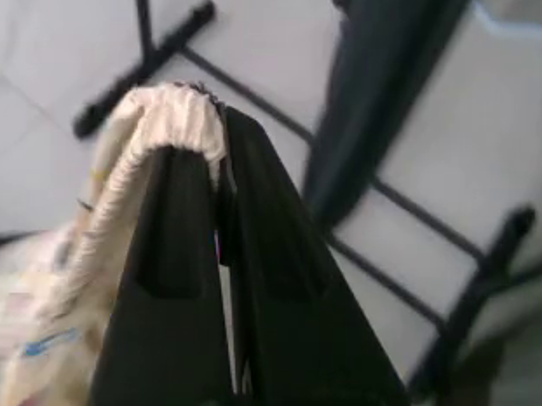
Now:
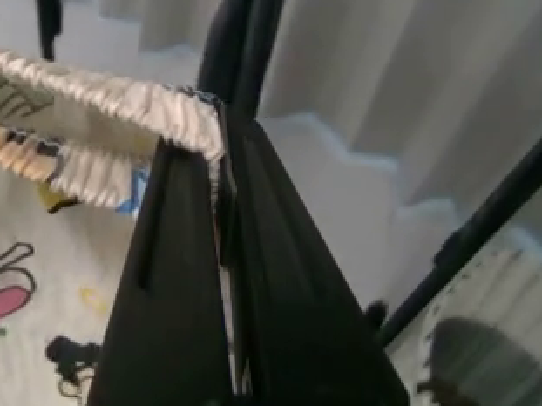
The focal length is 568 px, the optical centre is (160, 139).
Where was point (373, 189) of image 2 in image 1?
[525, 66]
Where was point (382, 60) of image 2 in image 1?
out of view
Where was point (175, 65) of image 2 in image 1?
out of view
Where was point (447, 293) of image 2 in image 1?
out of view
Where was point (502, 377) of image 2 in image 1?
out of view
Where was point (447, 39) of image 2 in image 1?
out of view
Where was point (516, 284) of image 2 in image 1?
out of view
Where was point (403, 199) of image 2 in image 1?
out of view
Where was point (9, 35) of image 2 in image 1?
out of view
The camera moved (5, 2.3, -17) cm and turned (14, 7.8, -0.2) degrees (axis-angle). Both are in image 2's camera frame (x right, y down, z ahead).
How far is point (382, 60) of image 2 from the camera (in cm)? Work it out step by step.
Match in image 1: out of view, so can't triangulate
Depth by eye ≈ 123.3 cm
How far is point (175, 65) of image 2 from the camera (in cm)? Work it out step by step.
Match in image 1: out of view, so can't triangulate
Depth by eye ≈ 161.4 cm
